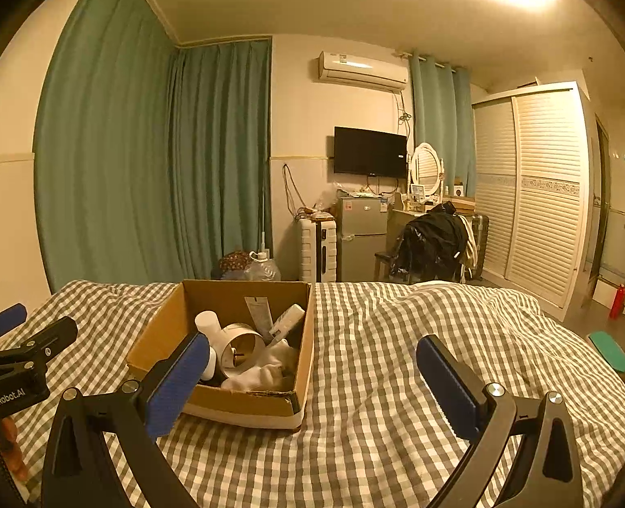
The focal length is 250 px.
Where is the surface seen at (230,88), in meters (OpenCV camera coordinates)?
(-0.750, -1.535, 1.868)

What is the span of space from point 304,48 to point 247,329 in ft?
8.619

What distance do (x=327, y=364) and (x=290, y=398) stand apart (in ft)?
0.465

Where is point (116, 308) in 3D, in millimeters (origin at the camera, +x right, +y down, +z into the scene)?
(-376, 101, 364)

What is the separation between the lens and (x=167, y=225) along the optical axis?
193.6 cm

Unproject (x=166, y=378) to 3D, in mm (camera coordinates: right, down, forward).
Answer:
(-51, 43, 69)

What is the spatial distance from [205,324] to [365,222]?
1.778m

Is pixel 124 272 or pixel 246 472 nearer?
pixel 246 472

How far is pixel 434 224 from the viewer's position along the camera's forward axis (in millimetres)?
1256

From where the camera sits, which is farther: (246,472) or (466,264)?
(466,264)

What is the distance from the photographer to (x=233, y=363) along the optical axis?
0.336 meters

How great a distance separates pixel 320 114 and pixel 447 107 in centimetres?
145.9

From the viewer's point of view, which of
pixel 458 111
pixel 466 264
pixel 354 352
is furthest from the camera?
pixel 458 111

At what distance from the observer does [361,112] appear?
2.094 meters

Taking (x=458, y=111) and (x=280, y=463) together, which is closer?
(x=280, y=463)

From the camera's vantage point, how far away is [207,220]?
2.184 meters

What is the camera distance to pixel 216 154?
80.28 inches

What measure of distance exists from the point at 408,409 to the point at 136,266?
1.623 m

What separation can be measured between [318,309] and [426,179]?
2.302 m

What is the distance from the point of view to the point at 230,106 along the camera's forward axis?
193.0 cm

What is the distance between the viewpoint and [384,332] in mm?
360

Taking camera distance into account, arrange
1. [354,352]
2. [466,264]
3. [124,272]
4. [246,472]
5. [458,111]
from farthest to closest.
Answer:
[458,111], [466,264], [124,272], [354,352], [246,472]

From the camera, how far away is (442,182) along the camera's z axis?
2.267 meters
